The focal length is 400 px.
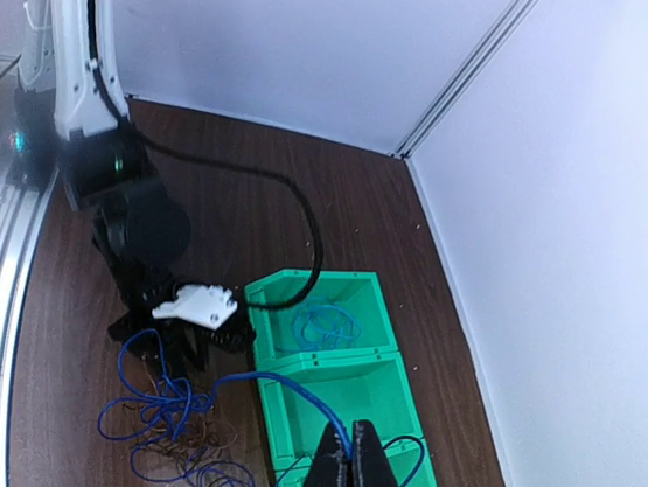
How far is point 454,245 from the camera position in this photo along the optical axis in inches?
31.09

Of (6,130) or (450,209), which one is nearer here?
(6,130)

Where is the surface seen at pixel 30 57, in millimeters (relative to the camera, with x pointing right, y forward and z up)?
(-351, 345, 214)

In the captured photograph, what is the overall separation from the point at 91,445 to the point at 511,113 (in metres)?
0.842

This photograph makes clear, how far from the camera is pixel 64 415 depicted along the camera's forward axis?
353 mm

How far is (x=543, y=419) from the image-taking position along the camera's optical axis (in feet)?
1.763

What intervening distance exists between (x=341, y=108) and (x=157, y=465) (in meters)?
0.749

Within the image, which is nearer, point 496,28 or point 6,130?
point 6,130

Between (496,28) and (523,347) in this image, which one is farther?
(496,28)

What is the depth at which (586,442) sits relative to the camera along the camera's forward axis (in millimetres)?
457

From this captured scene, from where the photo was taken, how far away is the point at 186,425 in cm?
41.3

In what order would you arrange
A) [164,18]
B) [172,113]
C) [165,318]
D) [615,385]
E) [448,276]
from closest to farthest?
[165,318], [615,385], [164,18], [172,113], [448,276]

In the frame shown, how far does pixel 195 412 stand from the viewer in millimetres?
428

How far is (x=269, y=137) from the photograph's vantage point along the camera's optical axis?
2.459 feet

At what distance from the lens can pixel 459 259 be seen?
774 millimetres

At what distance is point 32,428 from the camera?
0.325 meters

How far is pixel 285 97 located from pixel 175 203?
554 millimetres

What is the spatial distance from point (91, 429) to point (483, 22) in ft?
3.075

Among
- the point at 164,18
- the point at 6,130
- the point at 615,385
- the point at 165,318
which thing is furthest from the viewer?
the point at 164,18

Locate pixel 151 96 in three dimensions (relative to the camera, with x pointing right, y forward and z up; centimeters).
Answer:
(-35.0, 70.8, 29.1)

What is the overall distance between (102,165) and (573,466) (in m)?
0.734

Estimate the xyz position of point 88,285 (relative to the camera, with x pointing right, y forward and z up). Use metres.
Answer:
(-0.303, 0.447, -0.056)

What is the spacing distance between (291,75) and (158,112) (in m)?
0.270
